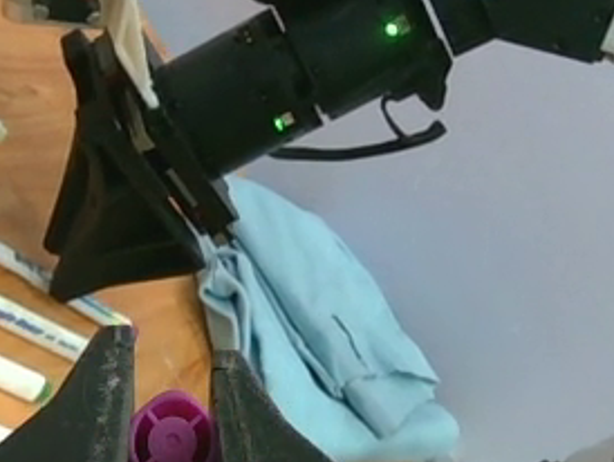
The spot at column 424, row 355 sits 837 mm from the camera.
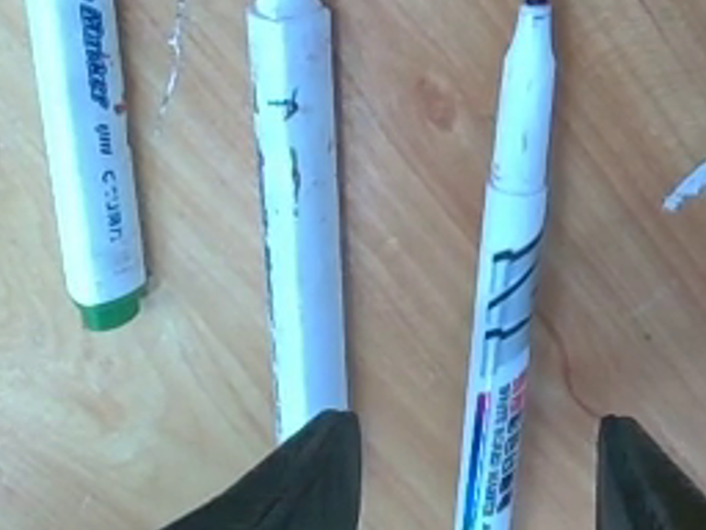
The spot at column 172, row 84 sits 183 mm from the camera.
